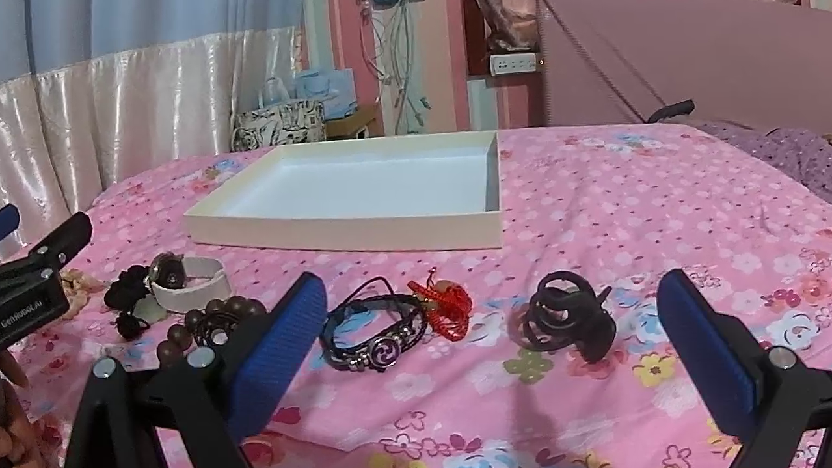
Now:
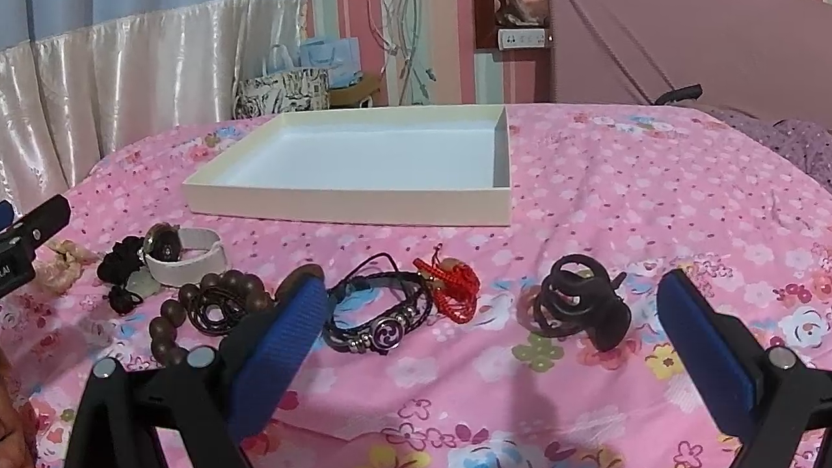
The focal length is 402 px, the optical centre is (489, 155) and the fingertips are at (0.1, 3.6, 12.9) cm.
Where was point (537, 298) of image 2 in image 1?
[526, 315]
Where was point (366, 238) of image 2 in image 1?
[363, 264]
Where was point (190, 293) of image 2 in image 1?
[195, 318]
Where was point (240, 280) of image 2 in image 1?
[243, 305]
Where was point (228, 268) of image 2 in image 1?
[232, 294]
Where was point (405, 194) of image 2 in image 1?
[398, 222]
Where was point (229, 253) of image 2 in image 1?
[232, 280]
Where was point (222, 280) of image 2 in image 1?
[226, 305]
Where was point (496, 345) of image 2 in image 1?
[488, 360]
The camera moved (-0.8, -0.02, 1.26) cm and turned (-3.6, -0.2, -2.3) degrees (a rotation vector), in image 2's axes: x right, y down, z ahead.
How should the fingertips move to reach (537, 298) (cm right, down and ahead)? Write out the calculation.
Match in image 1: (526, 315)
Lens distortion: small
Without the rotation = (526, 315) rotated by (3.6, 0.2, 2.3) degrees = (521, 288)
Disparity in x = 521 - 537 = -16 px
Pixels from centre = 521 - 489 = 32 px
Depth = (focal length × move right - pixels from centre × move ahead) / disparity = (402 × (-0.8) - 32 × 1.26) / (-16) = (-321.6 - 40.32) / (-16) = -361.92 / (-16) = 22.6 cm
Right of the camera ≈ 2.8 cm
Down from the camera ≈ 8.5 cm
Offset = (right, down, depth) - fingertips = (2.8, 8.5, 22.6) - (0.1, 3.6, 12.9) = (2.7, 4.9, 9.7) cm
If I closed now, would that point be between the fingertips? no
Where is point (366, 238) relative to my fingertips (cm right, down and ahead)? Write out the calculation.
Match in image 1: (363, 264)
Lens distortion: small
Without the rotation = (363, 264) rotated by (3.6, 0.2, 2.3) degrees = (363, 232)
Disparity in y = 232 - 238 = -6 px, too small to triangulate
Estimated depth ≈ 30.2 cm
Right of the camera ≈ -9.7 cm
Down from the camera ≈ 6.6 cm
Offset = (right, down, depth) - fingertips = (-9.7, 6.6, 30.2) - (0.1, 3.6, 12.9) = (-9.8, 3.0, 17.3) cm
If I closed now, would that point be between the fingertips? no
